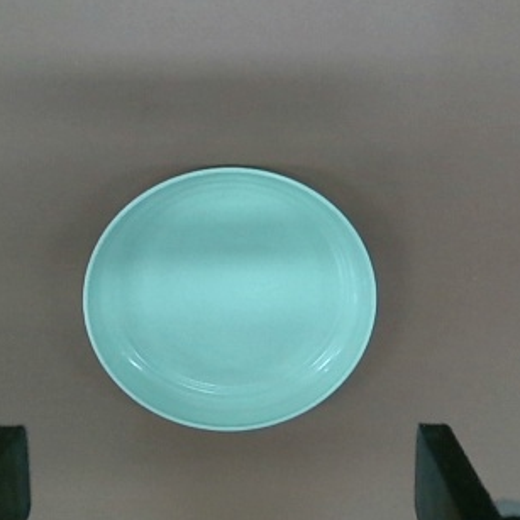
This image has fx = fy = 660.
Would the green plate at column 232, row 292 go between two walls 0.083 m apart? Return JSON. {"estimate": false}
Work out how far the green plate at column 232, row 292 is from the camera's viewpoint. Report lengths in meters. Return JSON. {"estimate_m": 0.464}
